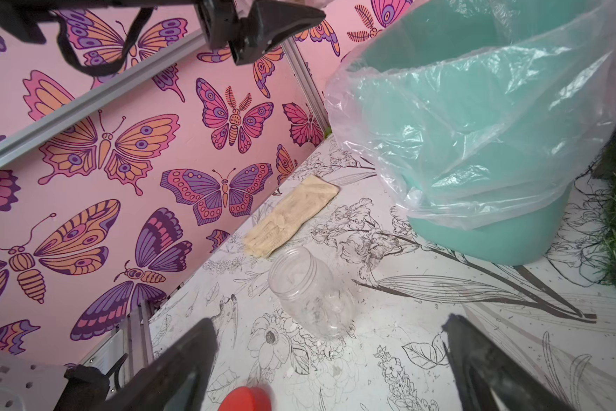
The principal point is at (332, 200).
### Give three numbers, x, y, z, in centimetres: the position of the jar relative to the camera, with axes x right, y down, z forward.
(-1.7, 11.5, 28.5)

